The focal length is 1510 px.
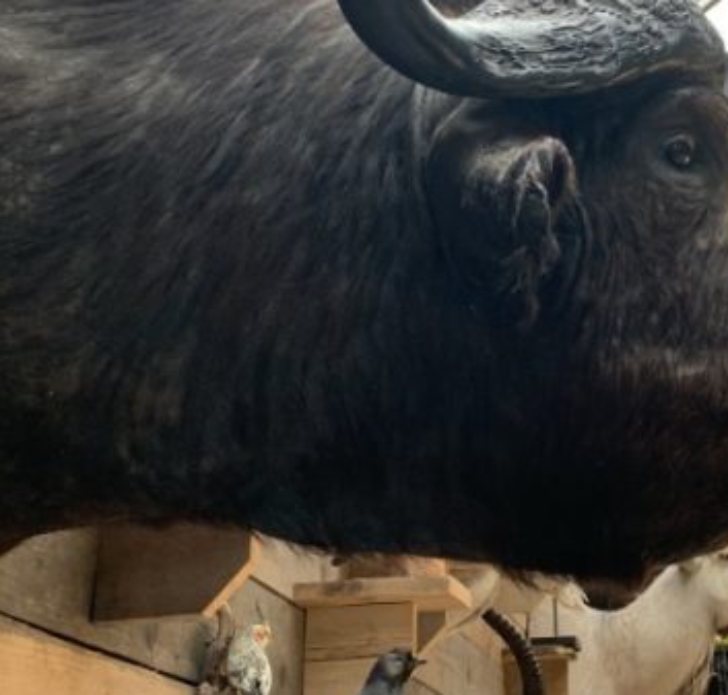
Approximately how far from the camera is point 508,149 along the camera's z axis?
3.55 feet

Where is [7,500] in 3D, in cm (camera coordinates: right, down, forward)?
(-29, 12, 123)

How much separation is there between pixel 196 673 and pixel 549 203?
118cm

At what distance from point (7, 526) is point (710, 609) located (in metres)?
4.77

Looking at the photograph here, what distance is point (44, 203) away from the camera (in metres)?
1.18

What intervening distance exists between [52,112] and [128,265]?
15 centimetres

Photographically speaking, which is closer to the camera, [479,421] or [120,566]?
[479,421]

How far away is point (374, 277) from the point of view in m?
1.14

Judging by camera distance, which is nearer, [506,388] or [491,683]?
[506,388]

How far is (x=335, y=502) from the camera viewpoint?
1.18 m

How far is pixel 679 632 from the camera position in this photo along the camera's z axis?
5.51m

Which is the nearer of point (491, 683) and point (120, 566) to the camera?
point (120, 566)

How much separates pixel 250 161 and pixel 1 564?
56 cm

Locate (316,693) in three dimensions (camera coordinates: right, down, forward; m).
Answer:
(-0.08, 0.59, 2.61)

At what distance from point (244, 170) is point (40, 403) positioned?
0.24 meters

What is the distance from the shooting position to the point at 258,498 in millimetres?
1176

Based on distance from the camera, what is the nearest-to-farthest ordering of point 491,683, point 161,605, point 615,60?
point 615,60 → point 161,605 → point 491,683

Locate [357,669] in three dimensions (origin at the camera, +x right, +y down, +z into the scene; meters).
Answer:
(-0.01, 0.55, 2.63)

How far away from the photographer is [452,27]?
105 centimetres

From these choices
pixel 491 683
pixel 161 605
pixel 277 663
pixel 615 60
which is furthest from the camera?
pixel 491 683

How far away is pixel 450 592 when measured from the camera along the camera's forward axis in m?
2.61

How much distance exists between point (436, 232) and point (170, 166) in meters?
0.22

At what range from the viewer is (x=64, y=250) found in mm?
1171
